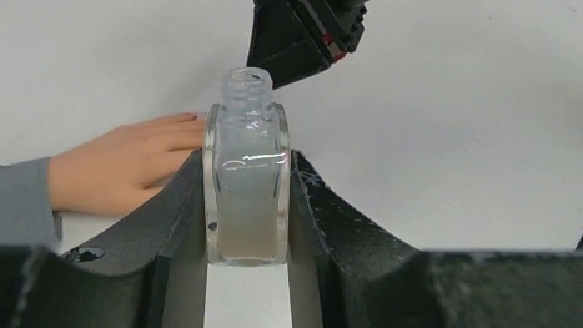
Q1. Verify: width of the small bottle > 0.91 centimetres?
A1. Yes

